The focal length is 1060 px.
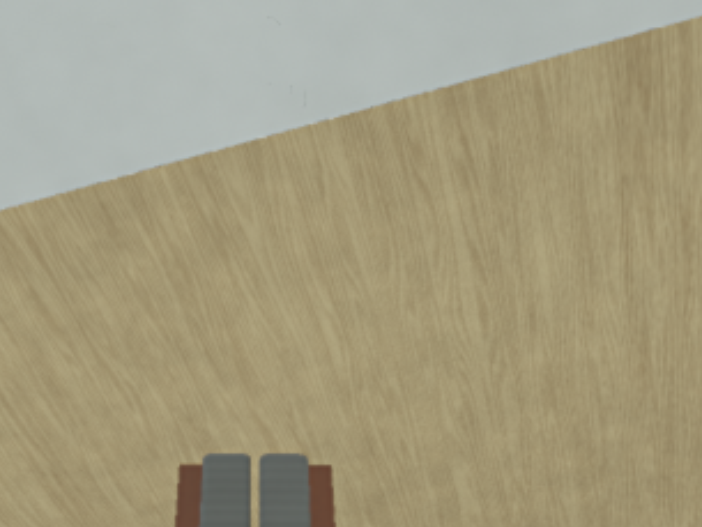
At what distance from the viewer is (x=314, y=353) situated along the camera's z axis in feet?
4.64

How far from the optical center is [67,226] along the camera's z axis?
1.23 metres

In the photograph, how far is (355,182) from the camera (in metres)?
1.24

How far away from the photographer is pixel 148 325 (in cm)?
134.9

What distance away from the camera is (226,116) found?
0.42m

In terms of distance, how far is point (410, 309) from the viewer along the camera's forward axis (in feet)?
4.54

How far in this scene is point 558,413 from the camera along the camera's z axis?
155.0cm
